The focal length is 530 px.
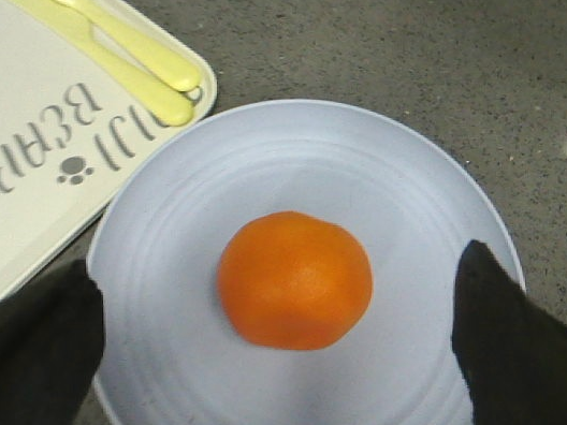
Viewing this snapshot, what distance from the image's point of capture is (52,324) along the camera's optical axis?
0.084 meters

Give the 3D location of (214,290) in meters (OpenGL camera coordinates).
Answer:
(-0.038, -0.043, -0.294)

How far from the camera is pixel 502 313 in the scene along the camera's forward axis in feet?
0.290

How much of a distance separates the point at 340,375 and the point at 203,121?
0.517ft

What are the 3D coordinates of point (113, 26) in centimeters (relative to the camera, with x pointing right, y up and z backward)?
(-11.6, 12.7, -35.8)

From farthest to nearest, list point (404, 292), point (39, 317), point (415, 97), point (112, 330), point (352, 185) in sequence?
point (415, 97), point (352, 185), point (404, 292), point (112, 330), point (39, 317)

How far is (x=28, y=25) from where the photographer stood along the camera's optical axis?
14.24 inches

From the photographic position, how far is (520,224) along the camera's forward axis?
0.316 metres

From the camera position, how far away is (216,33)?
1.204ft

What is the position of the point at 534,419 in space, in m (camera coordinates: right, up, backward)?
(0.037, -0.030, -0.079)

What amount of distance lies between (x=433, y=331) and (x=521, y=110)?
0.537 ft

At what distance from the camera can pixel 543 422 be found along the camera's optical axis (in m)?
0.076

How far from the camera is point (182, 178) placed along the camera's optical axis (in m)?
0.302

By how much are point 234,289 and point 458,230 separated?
0.137 m

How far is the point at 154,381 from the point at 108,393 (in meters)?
0.022

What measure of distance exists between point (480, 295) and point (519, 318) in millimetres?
12

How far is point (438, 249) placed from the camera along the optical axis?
300mm

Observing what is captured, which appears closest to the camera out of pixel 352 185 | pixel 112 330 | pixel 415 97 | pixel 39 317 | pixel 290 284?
pixel 39 317

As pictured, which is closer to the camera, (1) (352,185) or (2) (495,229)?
(2) (495,229)

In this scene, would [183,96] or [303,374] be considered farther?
[183,96]

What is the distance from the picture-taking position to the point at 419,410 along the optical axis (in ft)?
0.898

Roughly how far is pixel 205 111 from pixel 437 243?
0.161 meters

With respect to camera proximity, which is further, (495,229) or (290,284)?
(495,229)
